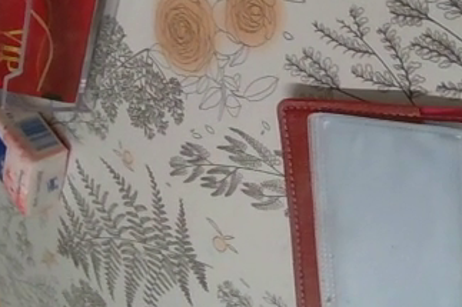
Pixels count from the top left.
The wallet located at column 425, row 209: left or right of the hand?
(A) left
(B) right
B
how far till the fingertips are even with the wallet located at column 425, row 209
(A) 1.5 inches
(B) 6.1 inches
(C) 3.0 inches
C
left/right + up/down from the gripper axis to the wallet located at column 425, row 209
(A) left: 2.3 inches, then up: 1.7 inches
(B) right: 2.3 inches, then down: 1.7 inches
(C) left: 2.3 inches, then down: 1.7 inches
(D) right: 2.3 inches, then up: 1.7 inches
B
